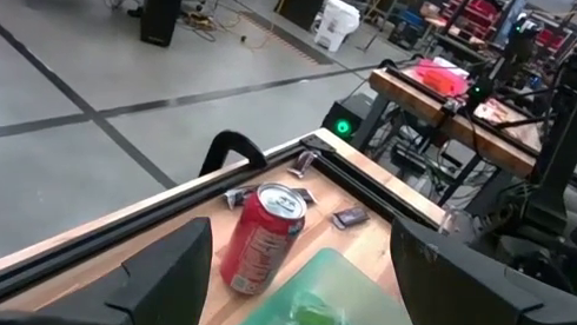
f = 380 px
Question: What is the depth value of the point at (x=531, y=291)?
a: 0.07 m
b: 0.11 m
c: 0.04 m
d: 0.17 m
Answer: a

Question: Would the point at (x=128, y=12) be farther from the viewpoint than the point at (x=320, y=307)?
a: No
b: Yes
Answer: b

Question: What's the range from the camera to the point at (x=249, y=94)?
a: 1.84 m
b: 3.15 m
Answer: b

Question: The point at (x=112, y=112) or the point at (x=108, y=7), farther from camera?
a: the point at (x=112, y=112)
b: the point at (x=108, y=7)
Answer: b

